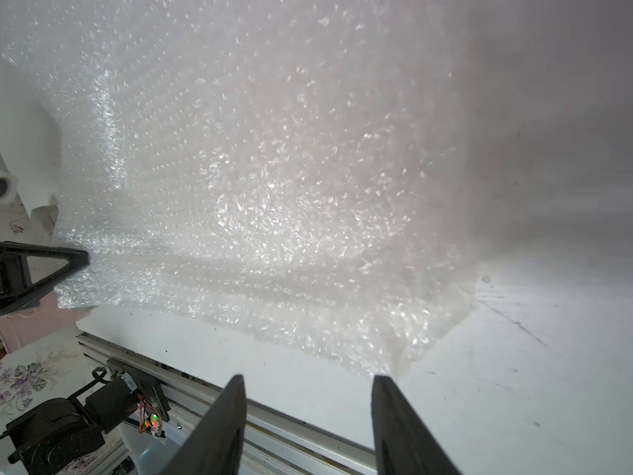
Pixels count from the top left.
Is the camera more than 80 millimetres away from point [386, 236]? yep
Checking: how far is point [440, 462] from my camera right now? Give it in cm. approximately 6.4 centimetres
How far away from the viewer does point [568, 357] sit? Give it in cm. approximately 12.4 centimetres
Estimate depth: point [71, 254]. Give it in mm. approximately 281 millimetres
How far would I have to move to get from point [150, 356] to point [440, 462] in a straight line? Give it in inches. approximately 17.4 inches
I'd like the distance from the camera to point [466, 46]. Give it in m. approximately 0.107 metres
